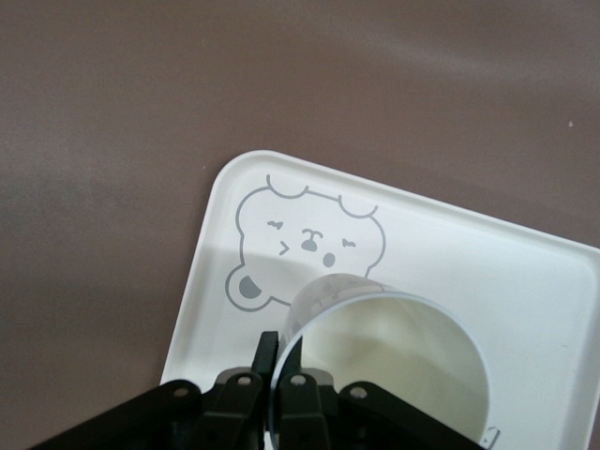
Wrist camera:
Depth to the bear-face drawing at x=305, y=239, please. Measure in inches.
9.6 in
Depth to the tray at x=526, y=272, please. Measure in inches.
10.5 in
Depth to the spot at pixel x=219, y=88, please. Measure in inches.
9.3 in
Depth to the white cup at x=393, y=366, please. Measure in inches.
7.4 in
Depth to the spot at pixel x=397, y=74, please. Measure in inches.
10.0 in
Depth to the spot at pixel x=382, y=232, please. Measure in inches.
9.9 in
